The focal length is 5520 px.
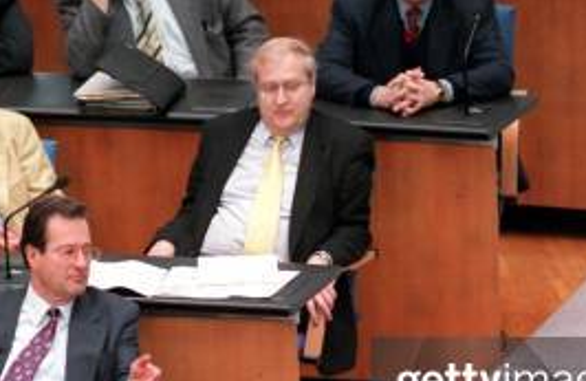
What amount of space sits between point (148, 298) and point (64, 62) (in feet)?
14.1

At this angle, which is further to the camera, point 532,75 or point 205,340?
point 532,75

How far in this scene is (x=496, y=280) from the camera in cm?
1472

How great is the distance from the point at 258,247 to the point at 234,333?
4.49 feet

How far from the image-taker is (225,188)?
566 inches

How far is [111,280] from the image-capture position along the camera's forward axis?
1324cm

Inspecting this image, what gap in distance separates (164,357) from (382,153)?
184 centimetres

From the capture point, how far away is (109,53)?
15127 mm

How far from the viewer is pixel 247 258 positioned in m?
13.5

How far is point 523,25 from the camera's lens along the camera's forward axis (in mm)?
16654

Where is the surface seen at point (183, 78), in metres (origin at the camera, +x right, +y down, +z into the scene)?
(-0.31, -0.32, 15.85)

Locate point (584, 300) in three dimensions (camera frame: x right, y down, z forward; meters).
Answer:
(0.82, 0.31, 15.49)

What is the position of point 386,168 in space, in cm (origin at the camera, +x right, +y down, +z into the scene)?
(25, -6, 1475)

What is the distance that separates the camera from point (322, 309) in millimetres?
13288

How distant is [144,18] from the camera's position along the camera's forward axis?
15801 mm

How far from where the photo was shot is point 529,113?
16.5 meters

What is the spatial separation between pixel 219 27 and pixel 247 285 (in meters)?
2.84

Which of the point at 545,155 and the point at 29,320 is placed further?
the point at 545,155

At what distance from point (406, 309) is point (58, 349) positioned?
2.36 meters

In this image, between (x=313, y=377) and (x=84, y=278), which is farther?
(x=313, y=377)

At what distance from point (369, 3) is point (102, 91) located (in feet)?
2.80
